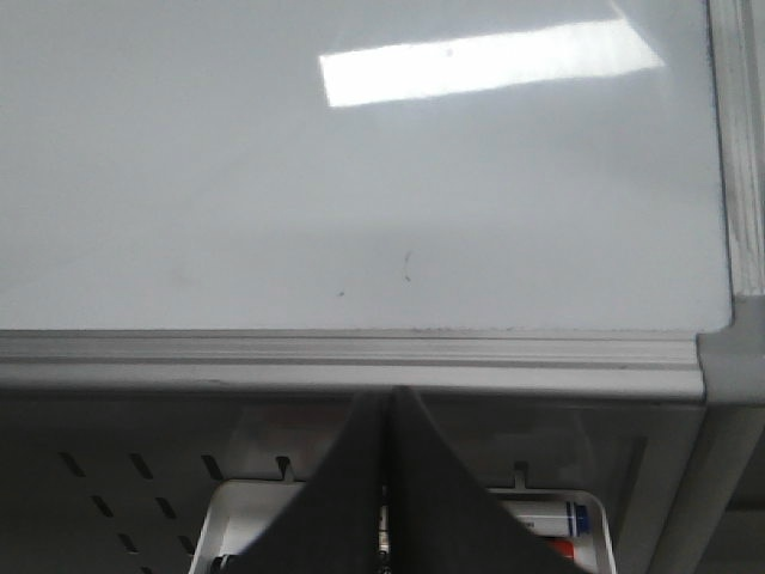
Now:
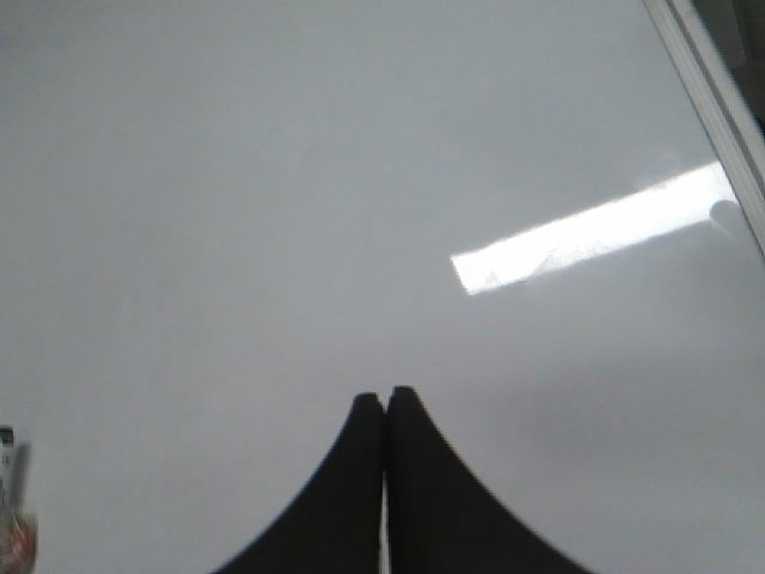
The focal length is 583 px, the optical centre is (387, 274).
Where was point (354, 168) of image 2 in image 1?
out of view
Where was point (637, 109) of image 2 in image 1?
out of view
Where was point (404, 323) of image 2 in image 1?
out of view
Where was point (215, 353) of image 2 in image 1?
out of view
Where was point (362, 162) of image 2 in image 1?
out of view
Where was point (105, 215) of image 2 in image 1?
out of view
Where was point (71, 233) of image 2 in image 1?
out of view
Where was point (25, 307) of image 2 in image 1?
out of view
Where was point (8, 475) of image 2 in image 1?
out of view
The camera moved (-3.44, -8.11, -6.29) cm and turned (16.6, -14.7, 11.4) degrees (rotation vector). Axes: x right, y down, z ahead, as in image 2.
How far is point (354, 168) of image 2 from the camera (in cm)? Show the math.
Same point in image 1: out of view, so can't triangulate
Depth ≈ 36.9 cm
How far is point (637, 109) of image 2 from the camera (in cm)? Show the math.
Same point in image 1: out of view, so can't triangulate
Depth ≈ 30.7 cm
